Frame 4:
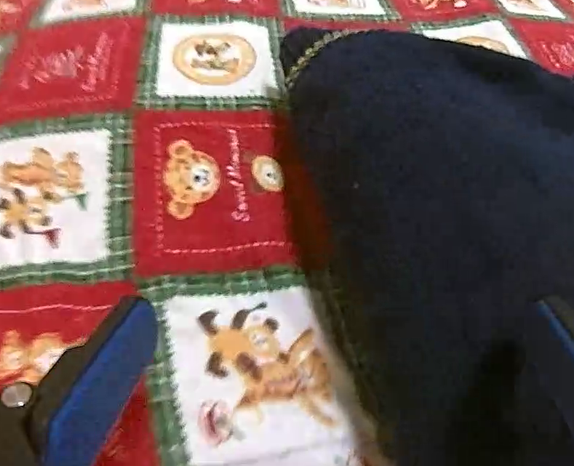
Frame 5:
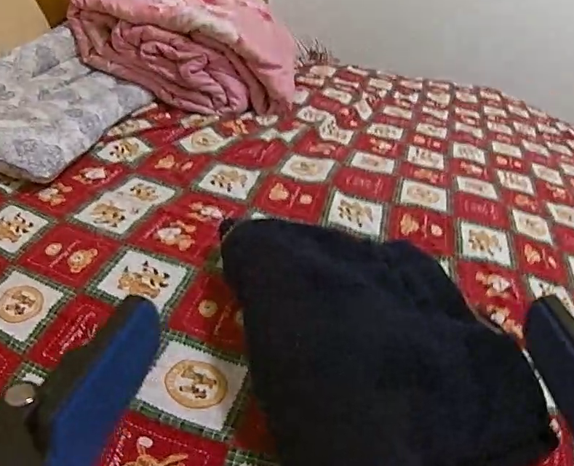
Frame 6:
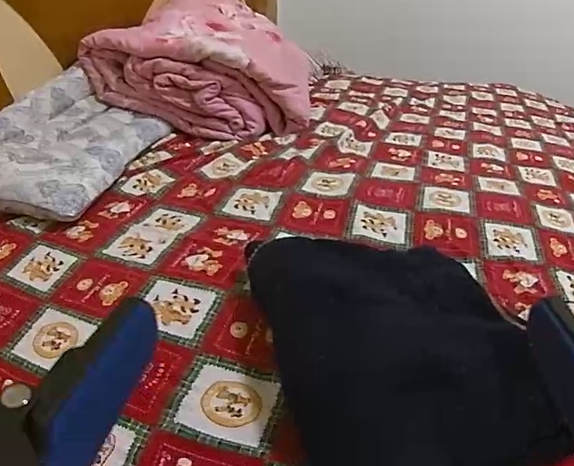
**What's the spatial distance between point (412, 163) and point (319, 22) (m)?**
1.457 m.

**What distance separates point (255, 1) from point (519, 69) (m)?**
1.367 m.

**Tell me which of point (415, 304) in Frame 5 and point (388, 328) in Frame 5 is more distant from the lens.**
Point (415, 304) in Frame 5.

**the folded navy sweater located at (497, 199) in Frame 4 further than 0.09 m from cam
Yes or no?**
Yes.

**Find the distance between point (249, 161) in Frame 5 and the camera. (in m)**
0.709 m.

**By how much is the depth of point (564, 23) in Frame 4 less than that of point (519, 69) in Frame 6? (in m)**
1.604 m.

